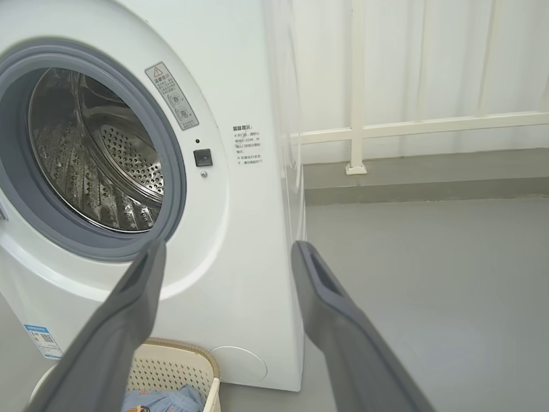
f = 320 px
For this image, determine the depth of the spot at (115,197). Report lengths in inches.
30.0 inches.
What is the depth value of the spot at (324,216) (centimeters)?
117.9 centimeters.
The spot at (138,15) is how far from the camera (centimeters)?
31.6 centimeters.
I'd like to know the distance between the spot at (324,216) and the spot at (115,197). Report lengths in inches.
28.0 inches.
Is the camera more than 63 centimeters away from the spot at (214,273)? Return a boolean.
False
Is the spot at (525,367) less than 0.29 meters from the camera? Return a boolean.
False
